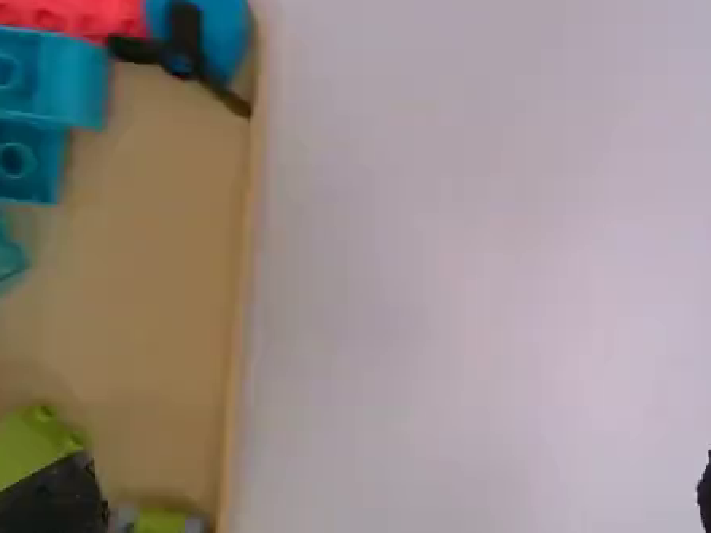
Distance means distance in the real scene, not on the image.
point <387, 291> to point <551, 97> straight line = 0.110m
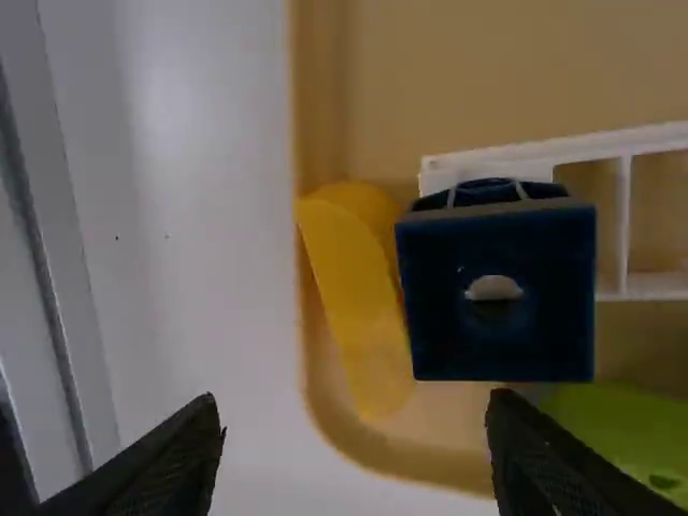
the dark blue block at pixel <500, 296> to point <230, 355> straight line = 0.113m
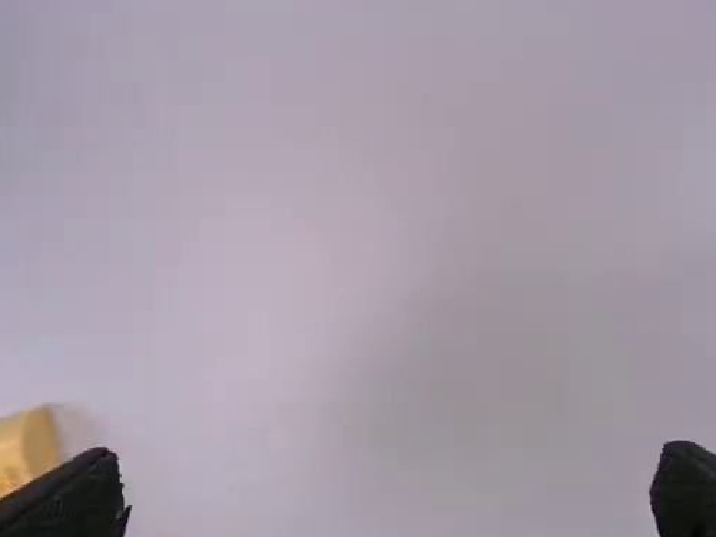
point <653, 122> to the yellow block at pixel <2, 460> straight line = 0.277m
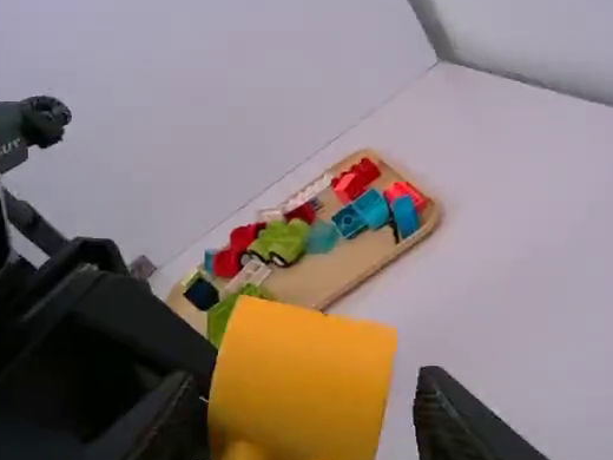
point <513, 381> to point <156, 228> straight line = 0.644m
